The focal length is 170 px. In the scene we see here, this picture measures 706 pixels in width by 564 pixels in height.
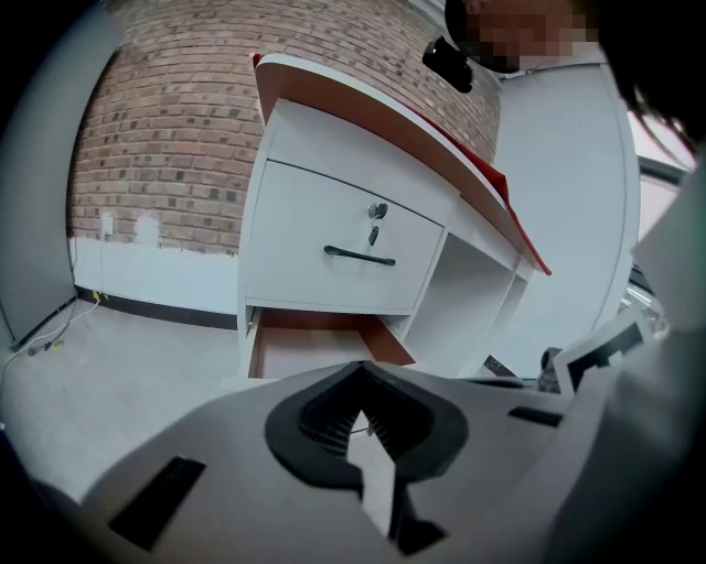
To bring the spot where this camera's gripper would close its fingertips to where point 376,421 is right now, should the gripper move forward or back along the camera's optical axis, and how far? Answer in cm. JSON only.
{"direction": "back", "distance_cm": 2.8}

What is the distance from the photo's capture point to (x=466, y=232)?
0.328 m

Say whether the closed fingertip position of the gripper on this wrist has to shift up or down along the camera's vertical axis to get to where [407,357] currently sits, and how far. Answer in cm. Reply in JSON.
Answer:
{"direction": "down", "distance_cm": 9.9}

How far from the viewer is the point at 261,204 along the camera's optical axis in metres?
0.168

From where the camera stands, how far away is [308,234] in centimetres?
20.2

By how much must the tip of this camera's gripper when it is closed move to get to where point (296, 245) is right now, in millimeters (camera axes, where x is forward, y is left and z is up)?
(91, 83, 101)

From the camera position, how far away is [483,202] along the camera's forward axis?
261mm

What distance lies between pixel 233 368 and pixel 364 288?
2.354 feet

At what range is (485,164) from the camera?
0.610ft

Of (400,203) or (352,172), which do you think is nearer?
(352,172)

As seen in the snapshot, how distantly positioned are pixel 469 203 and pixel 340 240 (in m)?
0.296

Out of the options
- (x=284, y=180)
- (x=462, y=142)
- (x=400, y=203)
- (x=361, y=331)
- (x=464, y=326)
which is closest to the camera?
(x=284, y=180)

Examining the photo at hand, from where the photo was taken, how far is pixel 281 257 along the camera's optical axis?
20.0 cm

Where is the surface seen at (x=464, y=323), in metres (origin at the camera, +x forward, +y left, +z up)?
(0.690, -0.515, -0.193)

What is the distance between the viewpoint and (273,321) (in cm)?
39.9

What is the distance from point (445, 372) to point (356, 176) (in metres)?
0.933

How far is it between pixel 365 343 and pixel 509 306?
872mm

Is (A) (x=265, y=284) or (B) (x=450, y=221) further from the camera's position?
(B) (x=450, y=221)

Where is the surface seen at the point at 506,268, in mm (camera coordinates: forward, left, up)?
(536, -612, 58)

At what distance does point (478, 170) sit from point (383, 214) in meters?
0.171

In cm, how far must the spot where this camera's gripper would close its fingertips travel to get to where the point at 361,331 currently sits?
39.5

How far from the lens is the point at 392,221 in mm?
239

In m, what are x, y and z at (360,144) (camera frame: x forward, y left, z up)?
(0.177, -0.006, 0.176)

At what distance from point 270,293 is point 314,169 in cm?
16.9

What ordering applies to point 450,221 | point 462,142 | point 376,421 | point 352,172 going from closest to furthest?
point 376,421
point 352,172
point 450,221
point 462,142

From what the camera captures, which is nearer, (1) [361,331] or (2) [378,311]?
(2) [378,311]

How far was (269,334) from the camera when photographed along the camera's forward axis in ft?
1.257
